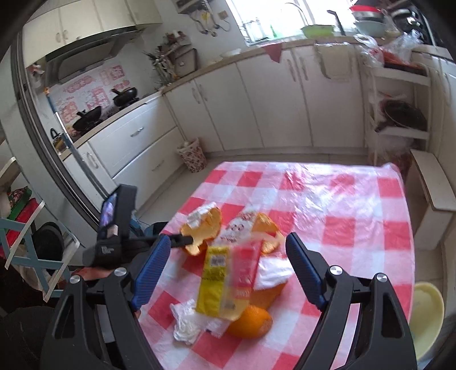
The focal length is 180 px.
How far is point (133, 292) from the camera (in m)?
0.064
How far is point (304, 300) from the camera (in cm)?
18.3
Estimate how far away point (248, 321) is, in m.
0.162
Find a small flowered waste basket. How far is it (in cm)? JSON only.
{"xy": [190, 152], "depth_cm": 143.0}
